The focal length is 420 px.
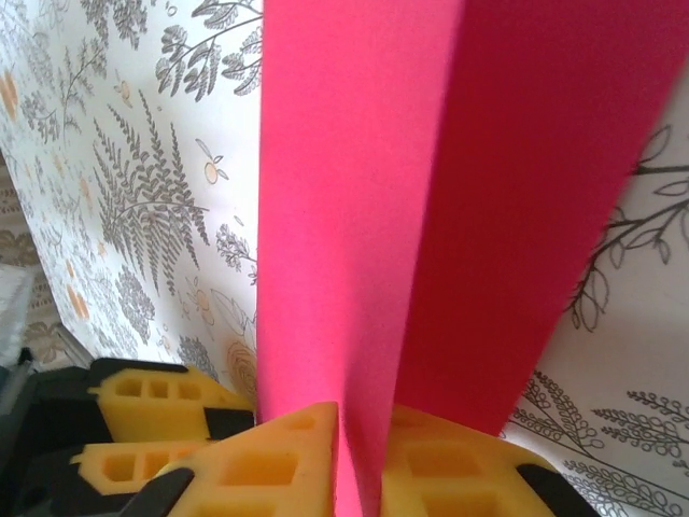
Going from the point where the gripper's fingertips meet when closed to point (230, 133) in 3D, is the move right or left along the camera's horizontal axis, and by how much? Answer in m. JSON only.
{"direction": "left", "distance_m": 0.039}

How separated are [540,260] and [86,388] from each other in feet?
0.555

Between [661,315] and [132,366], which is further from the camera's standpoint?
[132,366]

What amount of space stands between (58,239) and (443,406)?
439 mm

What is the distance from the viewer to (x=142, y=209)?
0.215 meters

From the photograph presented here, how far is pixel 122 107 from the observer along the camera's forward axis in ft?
0.637

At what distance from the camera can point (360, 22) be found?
0.071 m

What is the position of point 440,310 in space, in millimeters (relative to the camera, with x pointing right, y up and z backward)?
(18, -10, -82)

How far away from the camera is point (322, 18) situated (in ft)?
0.266

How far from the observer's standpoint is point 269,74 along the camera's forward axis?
0.347ft

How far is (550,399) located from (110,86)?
0.220m

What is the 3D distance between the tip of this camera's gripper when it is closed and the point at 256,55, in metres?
0.098

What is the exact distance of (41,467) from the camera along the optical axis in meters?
0.135

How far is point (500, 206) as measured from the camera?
0.069 metres

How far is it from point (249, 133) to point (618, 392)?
114 mm

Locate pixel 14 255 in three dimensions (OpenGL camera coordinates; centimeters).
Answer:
(-47.3, 0.3, -59.0)

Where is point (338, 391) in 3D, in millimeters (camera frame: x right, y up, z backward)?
(-2, -28, -89)

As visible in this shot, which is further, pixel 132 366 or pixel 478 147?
pixel 132 366

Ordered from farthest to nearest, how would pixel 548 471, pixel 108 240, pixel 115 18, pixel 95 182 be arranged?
pixel 108 240 → pixel 95 182 → pixel 115 18 → pixel 548 471

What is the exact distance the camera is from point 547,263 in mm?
73

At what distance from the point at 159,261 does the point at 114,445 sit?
99 millimetres

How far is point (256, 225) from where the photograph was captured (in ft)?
0.465

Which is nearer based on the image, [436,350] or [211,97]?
[436,350]

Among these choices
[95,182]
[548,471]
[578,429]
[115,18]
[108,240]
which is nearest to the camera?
[548,471]

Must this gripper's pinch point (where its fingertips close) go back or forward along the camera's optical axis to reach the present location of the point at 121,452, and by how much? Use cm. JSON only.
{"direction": "forward", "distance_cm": 5.0}

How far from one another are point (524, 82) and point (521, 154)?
10 millimetres

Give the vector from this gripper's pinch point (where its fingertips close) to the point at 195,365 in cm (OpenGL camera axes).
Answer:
(-8.4, -2.3, -13.5)
